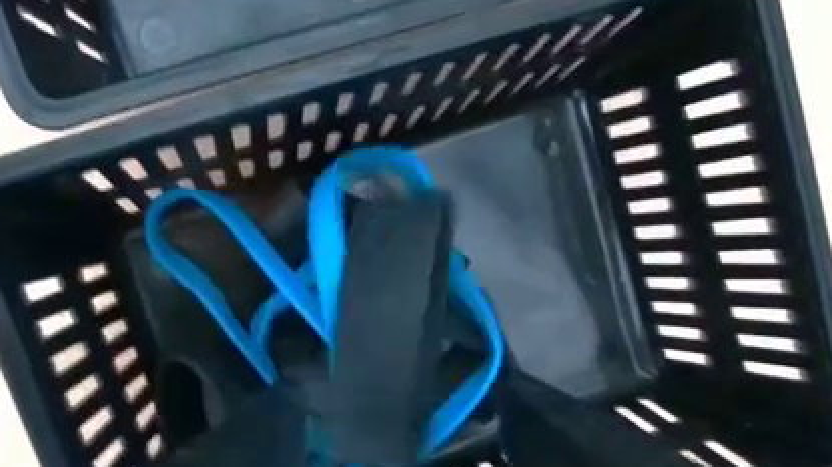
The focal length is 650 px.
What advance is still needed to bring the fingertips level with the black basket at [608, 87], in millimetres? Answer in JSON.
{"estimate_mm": 77}
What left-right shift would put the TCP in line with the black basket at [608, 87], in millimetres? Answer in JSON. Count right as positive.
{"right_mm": 55}
